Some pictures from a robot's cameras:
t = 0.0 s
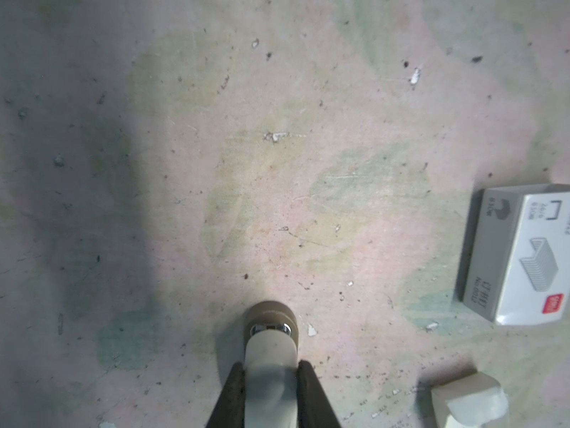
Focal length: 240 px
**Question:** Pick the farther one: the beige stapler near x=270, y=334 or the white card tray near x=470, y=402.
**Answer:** the white card tray

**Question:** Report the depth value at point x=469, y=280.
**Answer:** 12.0cm

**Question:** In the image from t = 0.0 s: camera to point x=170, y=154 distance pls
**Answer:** 9.9cm

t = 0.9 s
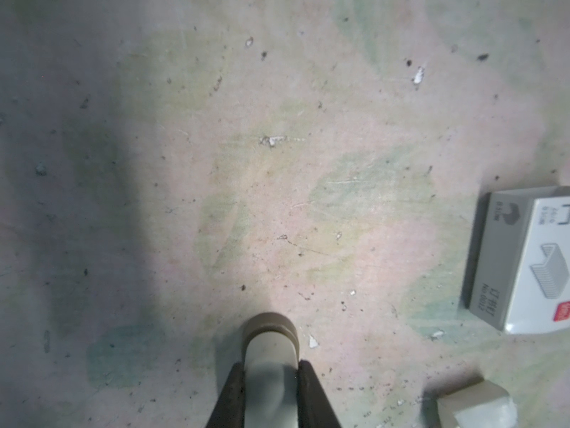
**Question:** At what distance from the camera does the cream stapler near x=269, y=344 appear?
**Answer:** 9.1cm

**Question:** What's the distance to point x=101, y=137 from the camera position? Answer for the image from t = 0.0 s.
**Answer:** 9.5cm

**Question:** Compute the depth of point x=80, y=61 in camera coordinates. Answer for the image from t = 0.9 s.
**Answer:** 8.3cm

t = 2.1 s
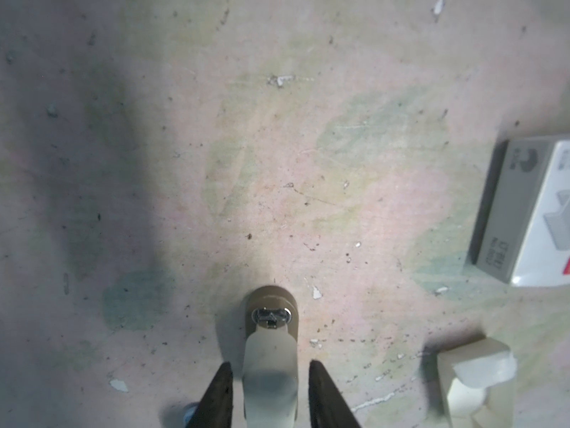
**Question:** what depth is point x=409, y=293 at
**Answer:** 12.5cm

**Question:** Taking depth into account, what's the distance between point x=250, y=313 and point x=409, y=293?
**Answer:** 8.2cm

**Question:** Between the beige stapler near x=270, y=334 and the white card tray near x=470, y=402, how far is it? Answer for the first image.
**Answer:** 11.0cm

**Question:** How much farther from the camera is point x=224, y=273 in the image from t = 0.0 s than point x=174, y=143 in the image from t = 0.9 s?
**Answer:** 2.1cm

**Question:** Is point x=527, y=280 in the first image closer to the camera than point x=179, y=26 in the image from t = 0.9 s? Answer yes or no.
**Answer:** no

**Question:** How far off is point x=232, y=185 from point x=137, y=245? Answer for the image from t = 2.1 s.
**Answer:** 5.5cm

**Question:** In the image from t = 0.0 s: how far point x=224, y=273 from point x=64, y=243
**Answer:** 7.5cm

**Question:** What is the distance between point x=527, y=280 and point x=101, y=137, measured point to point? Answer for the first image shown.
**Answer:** 18.4cm

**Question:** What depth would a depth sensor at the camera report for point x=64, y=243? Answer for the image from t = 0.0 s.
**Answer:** 10.4cm

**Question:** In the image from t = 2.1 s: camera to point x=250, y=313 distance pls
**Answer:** 11.3cm

